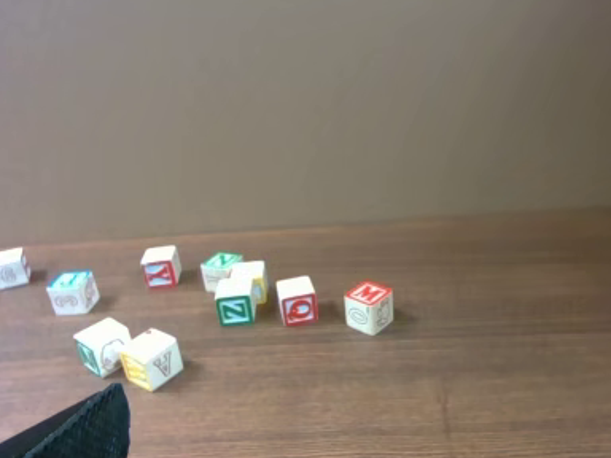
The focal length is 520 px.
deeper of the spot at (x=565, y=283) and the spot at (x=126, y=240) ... The spot at (x=126, y=240)
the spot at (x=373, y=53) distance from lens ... 0.547 m
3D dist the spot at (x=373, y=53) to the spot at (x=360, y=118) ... 0.072 m
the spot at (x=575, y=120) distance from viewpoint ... 0.559 m
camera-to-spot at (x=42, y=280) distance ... 0.582 m
